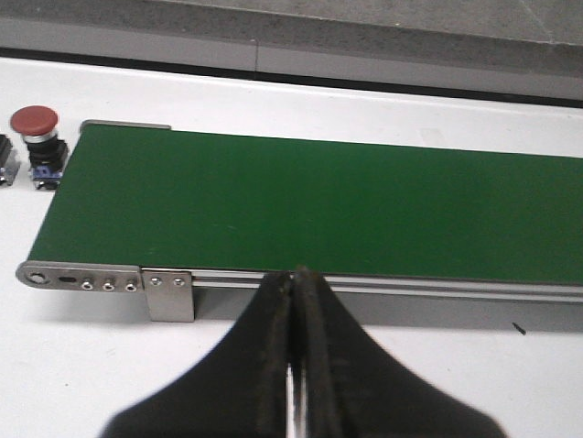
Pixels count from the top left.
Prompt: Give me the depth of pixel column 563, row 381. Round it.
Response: I'd estimate 37 centimetres.

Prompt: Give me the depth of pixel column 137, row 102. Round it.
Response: I'd estimate 54 centimetres.

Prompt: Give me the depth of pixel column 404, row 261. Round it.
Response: I'd estimate 34 centimetres.

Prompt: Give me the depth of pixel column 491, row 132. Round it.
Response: I'd estimate 58 centimetres.

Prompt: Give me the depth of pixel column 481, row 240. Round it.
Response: I'd estimate 36 centimetres.

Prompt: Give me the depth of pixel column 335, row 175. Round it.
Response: I'd estimate 39 centimetres.

